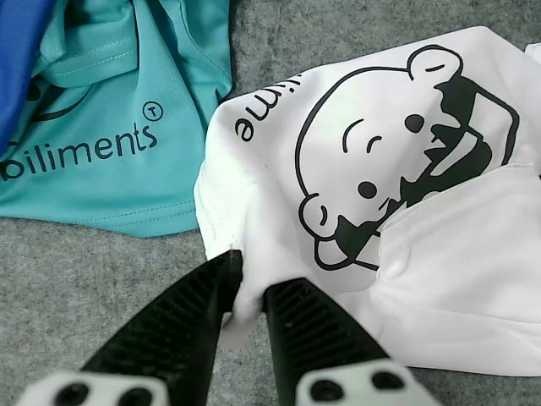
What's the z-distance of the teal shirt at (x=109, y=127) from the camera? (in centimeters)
23.9 centimeters
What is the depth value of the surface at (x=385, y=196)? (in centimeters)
22.7 centimeters
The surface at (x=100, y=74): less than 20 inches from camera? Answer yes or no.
Yes
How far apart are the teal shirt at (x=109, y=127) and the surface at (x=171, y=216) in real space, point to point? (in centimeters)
6.7 centimeters
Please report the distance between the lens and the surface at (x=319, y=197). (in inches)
8.5 inches
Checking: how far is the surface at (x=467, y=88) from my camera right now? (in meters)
0.226 meters
